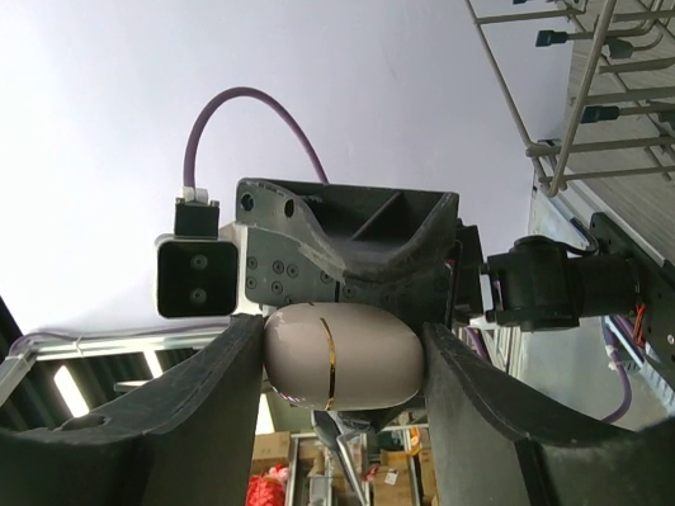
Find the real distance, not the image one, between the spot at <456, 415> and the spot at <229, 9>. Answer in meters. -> Just about 0.667 m.
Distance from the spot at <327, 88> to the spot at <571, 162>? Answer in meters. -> Roughly 0.339 m.
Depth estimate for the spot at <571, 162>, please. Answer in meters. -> The spot at <571, 162> sits about 0.626 m away.
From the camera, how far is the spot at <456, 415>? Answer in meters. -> 0.096 m, roughly.
